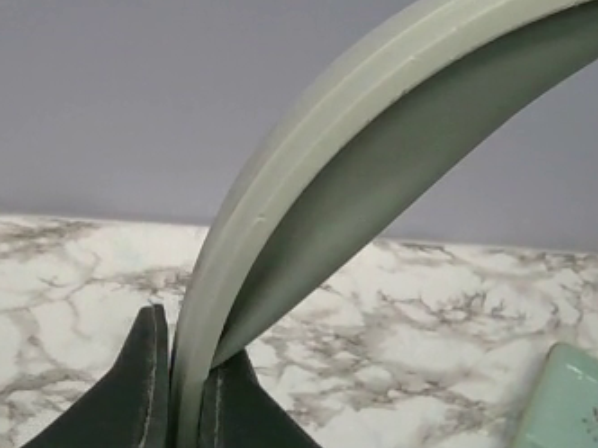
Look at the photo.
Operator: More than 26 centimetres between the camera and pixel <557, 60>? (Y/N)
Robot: N.
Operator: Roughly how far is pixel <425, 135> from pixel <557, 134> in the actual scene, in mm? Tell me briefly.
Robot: The distance separating pixel <425, 135> and pixel <557, 134> is roughly 767 millimetres.
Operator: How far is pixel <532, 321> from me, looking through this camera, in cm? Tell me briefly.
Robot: Pixel <532, 321> has a depth from the camera of 90.3 centimetres.
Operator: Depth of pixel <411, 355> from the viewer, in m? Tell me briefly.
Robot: From the viewpoint of this photo, pixel <411, 355> is 0.803 metres away.
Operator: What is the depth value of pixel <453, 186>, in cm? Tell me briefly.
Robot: Measured from the camera, pixel <453, 186> is 86.2 centimetres away.
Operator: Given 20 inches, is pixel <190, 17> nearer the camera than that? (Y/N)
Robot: N.
